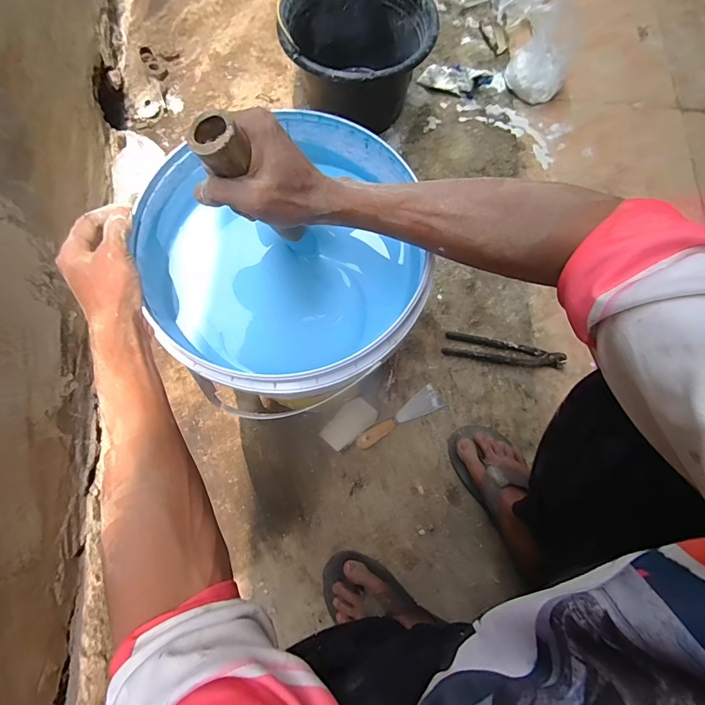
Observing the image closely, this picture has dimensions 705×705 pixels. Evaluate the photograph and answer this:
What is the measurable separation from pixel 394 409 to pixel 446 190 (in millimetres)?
450

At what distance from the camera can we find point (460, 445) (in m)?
0.651

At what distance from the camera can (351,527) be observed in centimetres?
64.5

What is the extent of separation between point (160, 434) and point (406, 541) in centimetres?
47.5

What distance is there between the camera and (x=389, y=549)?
2.077ft

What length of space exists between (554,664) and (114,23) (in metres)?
1.365

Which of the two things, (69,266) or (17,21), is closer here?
(69,266)

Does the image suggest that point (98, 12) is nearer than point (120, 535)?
No

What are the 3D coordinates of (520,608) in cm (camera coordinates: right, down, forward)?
(12.4, 18.9, 28.1)

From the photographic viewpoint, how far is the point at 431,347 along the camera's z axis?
2.379 ft

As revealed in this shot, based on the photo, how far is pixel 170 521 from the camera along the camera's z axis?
0.285 meters

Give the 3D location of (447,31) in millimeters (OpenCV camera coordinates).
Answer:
(240, -816, 966)

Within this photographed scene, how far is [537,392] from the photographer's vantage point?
714 mm

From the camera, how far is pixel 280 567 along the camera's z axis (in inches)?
24.50

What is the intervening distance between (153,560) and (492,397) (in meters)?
0.592

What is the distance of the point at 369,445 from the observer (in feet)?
2.168

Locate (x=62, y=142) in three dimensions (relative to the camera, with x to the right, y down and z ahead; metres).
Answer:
(-0.520, -0.376, 0.682)

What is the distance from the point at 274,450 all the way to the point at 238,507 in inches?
4.37

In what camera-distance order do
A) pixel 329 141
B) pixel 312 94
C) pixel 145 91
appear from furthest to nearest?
pixel 145 91
pixel 312 94
pixel 329 141

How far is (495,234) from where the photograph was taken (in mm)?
294

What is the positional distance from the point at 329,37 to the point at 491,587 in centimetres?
112.3

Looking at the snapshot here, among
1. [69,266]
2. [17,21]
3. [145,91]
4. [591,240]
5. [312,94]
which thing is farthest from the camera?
[145,91]

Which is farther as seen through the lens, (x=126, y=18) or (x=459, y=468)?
(x=126, y=18)
